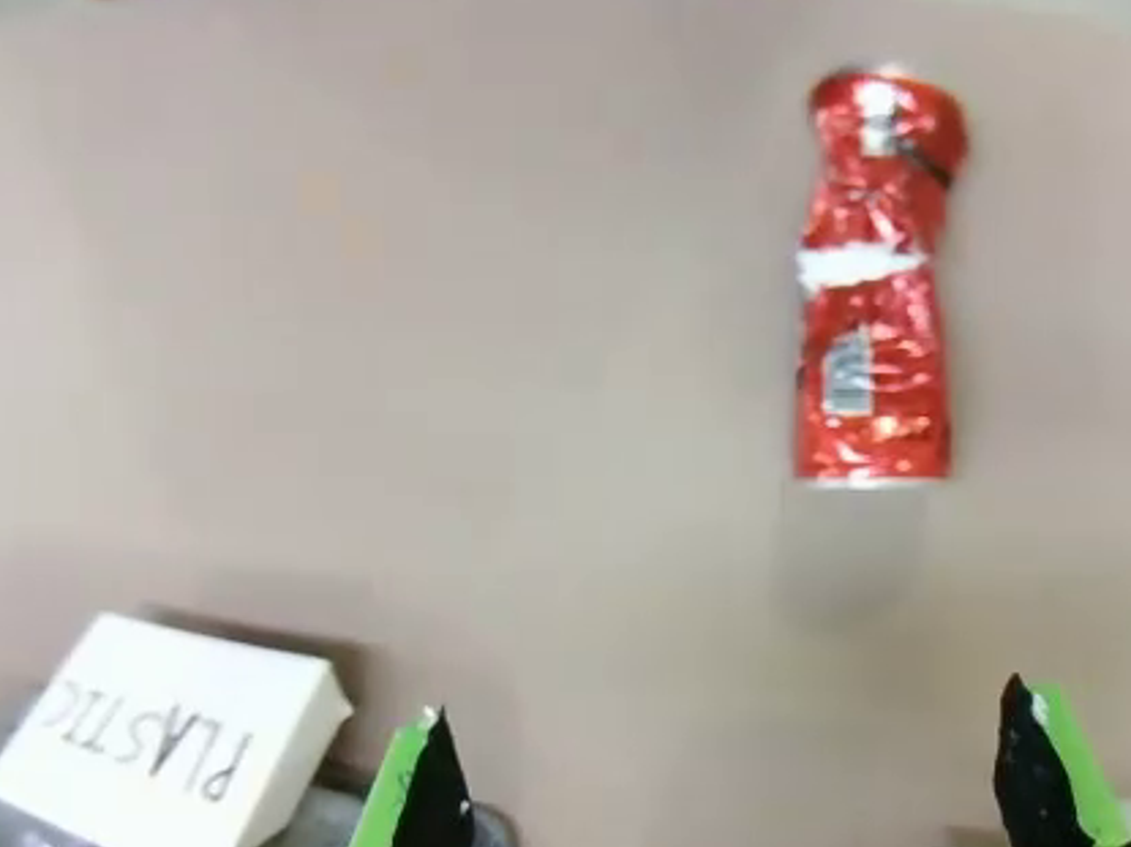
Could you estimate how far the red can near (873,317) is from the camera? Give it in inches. approximately 11.5 inches
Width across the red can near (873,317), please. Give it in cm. approximately 4.3 centimeters
